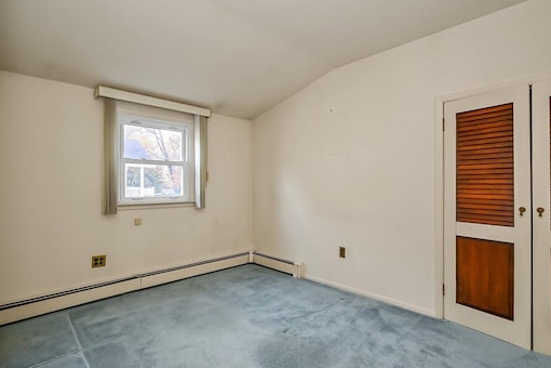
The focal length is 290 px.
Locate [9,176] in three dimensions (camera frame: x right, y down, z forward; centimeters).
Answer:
(-238, -6, 266)

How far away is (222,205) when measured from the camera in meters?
4.25

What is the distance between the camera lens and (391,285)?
2872 mm

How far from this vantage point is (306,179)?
3.77m

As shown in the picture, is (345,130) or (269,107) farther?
(269,107)

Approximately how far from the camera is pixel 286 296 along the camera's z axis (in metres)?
3.15

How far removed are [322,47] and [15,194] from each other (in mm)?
3203

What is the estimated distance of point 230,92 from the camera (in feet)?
12.0

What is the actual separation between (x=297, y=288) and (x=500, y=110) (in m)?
2.63

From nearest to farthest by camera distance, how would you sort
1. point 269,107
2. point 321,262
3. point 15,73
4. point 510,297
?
point 510,297 → point 15,73 → point 321,262 → point 269,107

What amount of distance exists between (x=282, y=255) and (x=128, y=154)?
7.74 feet

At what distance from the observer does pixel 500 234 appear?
2.21 meters

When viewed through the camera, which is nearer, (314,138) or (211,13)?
(211,13)

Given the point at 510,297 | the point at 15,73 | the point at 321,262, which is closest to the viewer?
the point at 510,297

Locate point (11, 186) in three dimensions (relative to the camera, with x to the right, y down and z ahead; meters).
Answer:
(-2.37, 0.02, 2.67)

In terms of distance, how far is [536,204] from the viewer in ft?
6.72

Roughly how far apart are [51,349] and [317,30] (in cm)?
334

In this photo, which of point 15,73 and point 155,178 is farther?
point 155,178

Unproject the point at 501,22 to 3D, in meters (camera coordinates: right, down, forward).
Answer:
(1.80, -1.28, 2.21)

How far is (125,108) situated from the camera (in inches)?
131

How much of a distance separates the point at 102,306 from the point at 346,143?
9.99 ft

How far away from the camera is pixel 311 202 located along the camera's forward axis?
12.1ft

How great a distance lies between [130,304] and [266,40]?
9.66 feet
